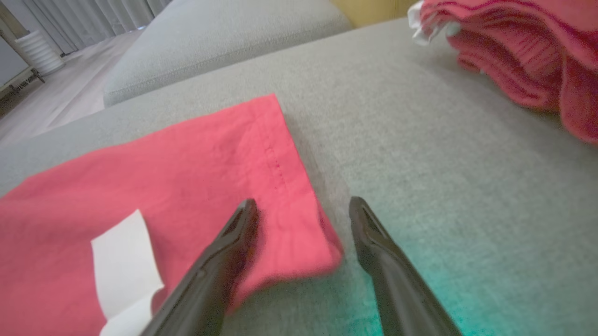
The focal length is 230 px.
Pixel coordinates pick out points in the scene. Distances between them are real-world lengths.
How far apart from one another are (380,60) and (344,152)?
11.9 centimetres

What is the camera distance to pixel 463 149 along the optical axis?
11.9cm

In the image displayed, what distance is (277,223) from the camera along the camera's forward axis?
0.098 meters

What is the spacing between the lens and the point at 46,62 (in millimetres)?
2238

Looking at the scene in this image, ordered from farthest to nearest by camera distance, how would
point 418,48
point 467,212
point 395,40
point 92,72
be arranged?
point 92,72
point 395,40
point 418,48
point 467,212

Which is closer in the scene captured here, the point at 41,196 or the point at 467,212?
the point at 467,212

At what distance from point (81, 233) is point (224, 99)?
0.464 feet

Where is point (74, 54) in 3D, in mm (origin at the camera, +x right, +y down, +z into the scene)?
(-2731, -1607, 2643)

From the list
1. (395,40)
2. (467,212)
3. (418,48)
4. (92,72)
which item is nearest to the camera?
(467,212)

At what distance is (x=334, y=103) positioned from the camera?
0.163m

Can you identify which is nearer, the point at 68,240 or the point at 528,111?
the point at 68,240

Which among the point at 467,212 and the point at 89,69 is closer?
the point at 467,212

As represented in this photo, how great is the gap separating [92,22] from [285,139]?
4.131m

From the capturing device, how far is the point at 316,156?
0.132 m

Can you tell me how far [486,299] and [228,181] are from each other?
11.8 cm

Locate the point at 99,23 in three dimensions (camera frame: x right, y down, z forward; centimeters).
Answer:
(-248.1, -203.2, 269.7)

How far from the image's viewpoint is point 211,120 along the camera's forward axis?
0.460ft

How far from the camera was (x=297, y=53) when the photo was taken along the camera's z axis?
0.252m

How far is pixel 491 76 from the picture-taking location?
0.143 meters

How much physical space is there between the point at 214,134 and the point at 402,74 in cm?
14.6

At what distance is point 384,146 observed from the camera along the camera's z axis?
12.8 cm

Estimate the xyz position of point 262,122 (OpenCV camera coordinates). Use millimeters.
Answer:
(-21, -37, 133)

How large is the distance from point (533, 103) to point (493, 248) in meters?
0.094
